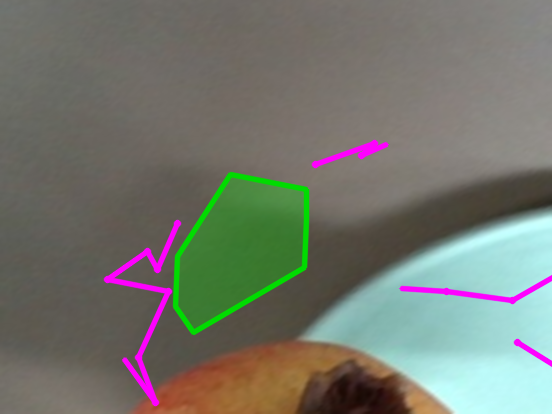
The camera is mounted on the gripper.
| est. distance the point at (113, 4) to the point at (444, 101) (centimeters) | 8.5 |
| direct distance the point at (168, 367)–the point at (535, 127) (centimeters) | 13.2 |
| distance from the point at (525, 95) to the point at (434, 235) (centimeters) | 4.5 |
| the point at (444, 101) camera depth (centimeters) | 19.4 |
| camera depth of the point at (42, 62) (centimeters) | 20.3 |
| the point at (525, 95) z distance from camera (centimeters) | 19.1 |
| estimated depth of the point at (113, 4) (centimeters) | 19.5 |
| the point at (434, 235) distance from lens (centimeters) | 21.1 |
